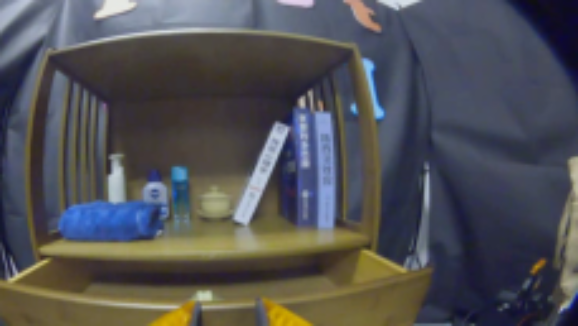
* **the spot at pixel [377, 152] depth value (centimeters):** 40.2
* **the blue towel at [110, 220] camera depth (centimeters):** 31.9
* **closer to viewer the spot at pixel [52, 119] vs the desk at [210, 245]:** desk at [210, 245]
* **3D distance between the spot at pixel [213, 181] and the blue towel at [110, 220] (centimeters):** 35.3
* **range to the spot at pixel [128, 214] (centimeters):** 33.9
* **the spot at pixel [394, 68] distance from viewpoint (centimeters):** 100.2
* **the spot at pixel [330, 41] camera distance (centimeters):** 42.0
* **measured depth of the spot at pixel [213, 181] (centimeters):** 66.1
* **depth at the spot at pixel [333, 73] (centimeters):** 52.5
